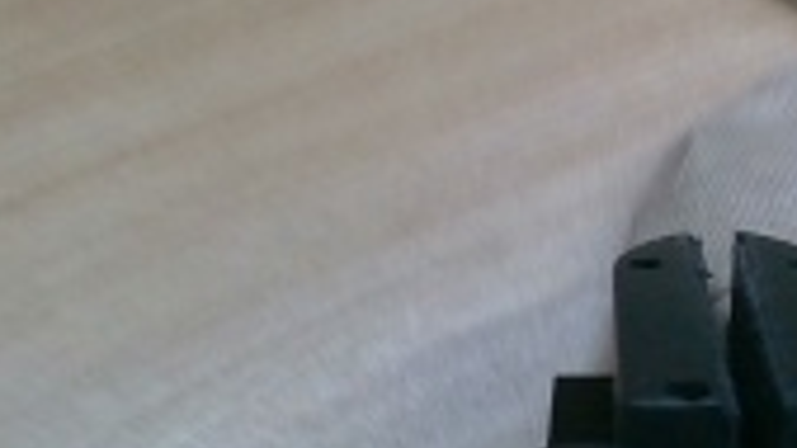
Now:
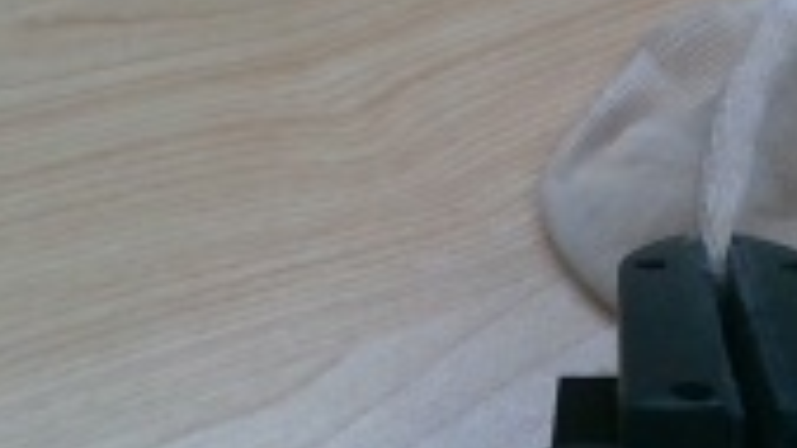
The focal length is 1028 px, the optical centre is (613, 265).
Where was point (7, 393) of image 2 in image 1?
out of view
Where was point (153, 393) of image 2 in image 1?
out of view
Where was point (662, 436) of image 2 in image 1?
on the gripper
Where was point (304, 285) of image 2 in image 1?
out of view
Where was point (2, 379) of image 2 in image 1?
out of view
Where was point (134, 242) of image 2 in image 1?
out of view
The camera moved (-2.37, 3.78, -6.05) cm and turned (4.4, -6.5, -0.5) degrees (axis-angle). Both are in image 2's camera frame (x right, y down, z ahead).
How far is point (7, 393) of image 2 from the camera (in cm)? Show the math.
Match in image 1: out of view, so can't triangulate
Estimated depth ≈ 15.6 cm
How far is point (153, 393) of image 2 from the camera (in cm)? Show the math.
Match in image 1: out of view, so can't triangulate
Estimated depth ≈ 15.7 cm
